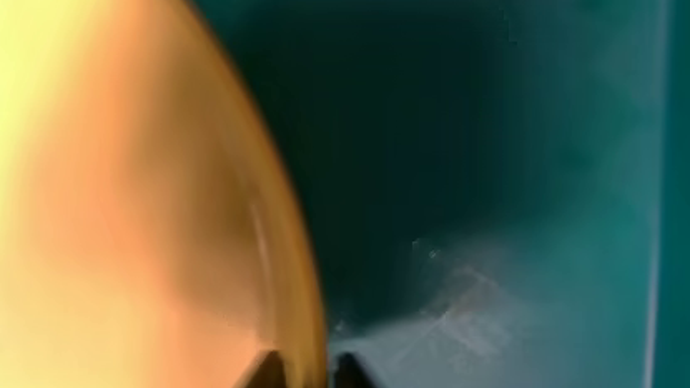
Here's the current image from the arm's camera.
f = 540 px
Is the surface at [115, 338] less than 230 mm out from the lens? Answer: Yes
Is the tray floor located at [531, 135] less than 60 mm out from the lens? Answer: No
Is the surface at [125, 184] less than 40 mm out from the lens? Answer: No
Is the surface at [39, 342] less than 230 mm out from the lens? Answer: Yes
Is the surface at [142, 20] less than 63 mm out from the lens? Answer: No
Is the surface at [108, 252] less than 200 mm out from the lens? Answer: Yes
